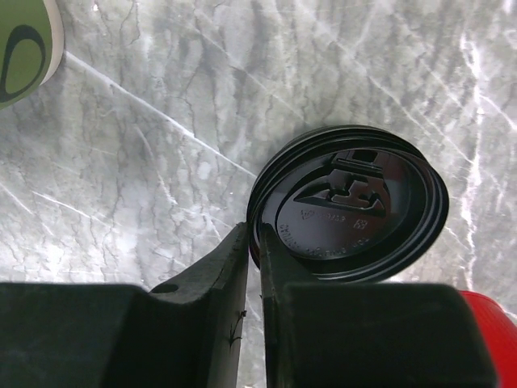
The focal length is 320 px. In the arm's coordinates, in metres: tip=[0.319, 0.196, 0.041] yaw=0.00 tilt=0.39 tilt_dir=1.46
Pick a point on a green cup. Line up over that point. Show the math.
Green cup: pixel (31, 24)
Going straight down, the gripper lands at: (253, 225)
Offset right in the image ~ -0.073 m
Offset up in the image ~ 0.086 m
Image right, in the arm's axes = (cos(yaw), sin(yaw)) = (cos(0.00), sin(0.00)) = (1.000, 0.000)
Image up, in the arm's axes = (-sin(yaw), cos(yaw)) = (0.000, 1.000)
Move = offset right * image right + offset up * image up = -0.073 * (1.000, 0.000) + 0.086 * (0.000, 1.000) = (-0.073, 0.086) m
Target = tip + move = (0.319, 0.196) + (-0.073, 0.086) = (0.246, 0.282) m
Length of the move = sqrt((-0.073)**2 + 0.086**2) = 0.113 m
Lined up before moving (within 0.02 m)? 0.113 >= 0.02, so no
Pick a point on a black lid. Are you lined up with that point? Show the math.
Black lid: pixel (350, 197)
Going straight down, the gripper lands at: (253, 225)
Offset right in the image ~ 0.048 m
Offset up in the image ~ 0.010 m
Image right, in the arm's axes = (cos(yaw), sin(yaw)) = (cos(0.00), sin(0.00)) = (1.000, 0.000)
Image up, in the arm's axes = (-sin(yaw), cos(yaw)) = (0.000, 1.000)
Move = offset right * image right + offset up * image up = 0.048 * (1.000, 0.000) + 0.010 * (0.000, 1.000) = (0.048, 0.010) m
Target = tip + move = (0.319, 0.196) + (0.048, 0.010) = (0.367, 0.206) m
Length of the move = sqrt(0.048**2 + 0.010**2) = 0.049 m
Lined up (within 0.02 m)? 0.049 >= 0.02, so no
